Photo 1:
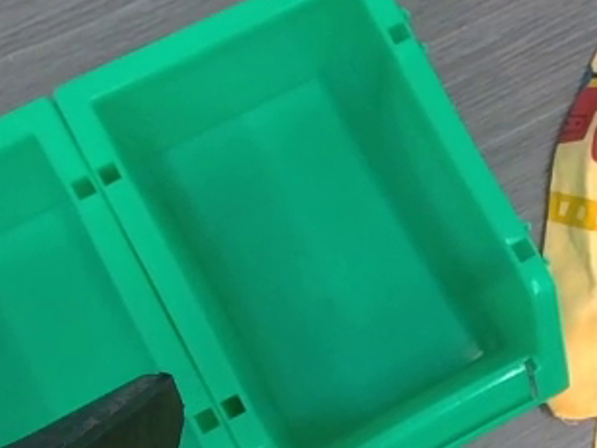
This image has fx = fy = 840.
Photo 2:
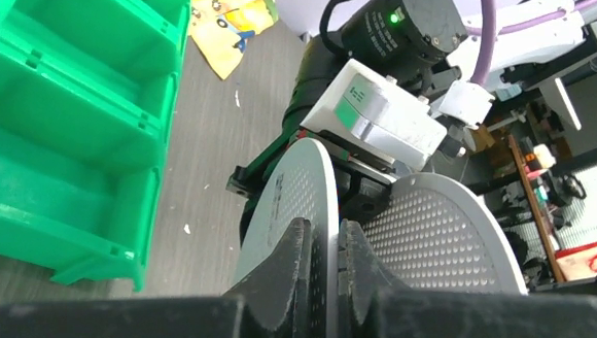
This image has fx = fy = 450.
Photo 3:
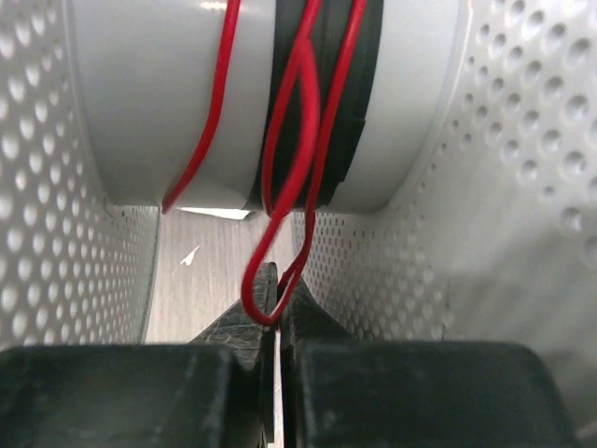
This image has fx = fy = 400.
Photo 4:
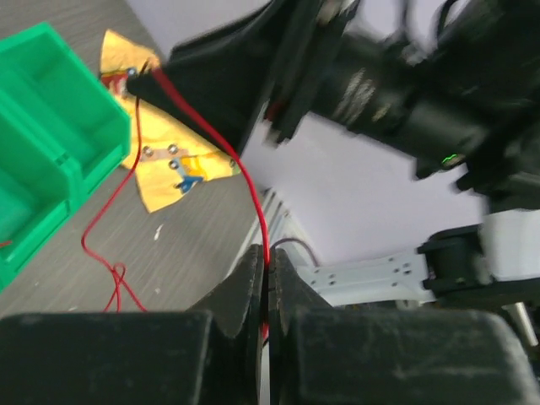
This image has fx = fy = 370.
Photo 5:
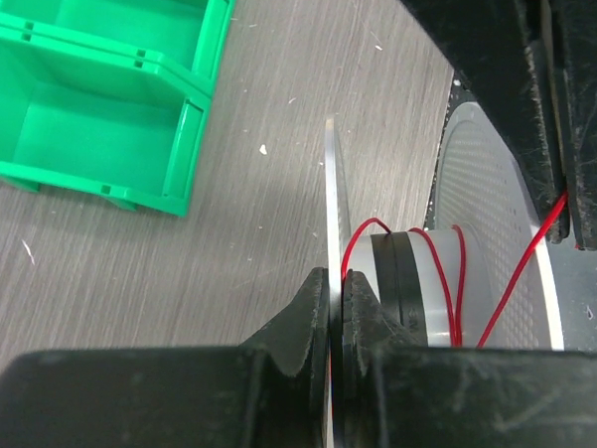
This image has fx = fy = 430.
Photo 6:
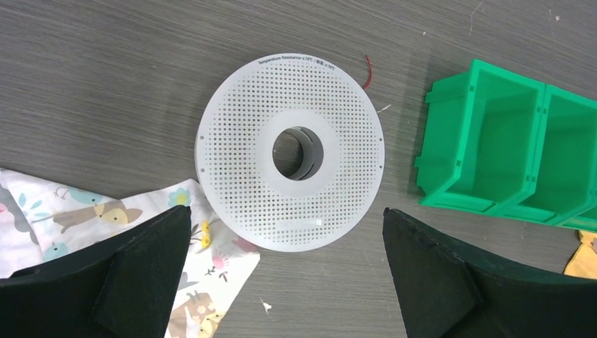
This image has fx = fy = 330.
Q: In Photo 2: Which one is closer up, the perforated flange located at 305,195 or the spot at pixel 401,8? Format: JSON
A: {"answer": "perforated flange located at 305,195"}
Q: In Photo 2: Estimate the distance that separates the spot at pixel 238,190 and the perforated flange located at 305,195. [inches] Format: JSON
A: {"answer_in": 5.8}
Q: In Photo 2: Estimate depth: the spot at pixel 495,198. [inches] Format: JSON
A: {"answer_in": 164.9}
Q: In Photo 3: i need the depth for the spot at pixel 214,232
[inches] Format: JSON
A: {"answer_in": 14.7}
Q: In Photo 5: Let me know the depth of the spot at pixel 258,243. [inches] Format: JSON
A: {"answer_in": 17.6}
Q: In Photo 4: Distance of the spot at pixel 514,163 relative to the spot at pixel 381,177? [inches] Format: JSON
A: {"answer_in": 21.9}
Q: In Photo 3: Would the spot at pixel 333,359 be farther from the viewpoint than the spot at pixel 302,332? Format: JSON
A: {"answer": false}
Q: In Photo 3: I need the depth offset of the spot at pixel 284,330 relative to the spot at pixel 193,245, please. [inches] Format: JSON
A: {"answer_in": -11.2}
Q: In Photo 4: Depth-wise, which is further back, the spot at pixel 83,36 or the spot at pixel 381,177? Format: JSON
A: {"answer": "spot at pixel 381,177"}
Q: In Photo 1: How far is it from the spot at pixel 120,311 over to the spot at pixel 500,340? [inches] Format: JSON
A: {"answer_in": 6.3}
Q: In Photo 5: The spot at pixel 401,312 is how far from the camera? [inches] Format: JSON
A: {"answer_in": 6.5}
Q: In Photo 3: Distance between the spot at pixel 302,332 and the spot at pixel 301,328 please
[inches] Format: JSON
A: {"answer_in": 0.1}
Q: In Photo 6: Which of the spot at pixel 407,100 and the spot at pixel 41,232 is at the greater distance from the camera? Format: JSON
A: {"answer": "spot at pixel 407,100"}
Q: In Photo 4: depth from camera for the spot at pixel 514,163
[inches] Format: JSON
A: {"answer_in": 8.4}
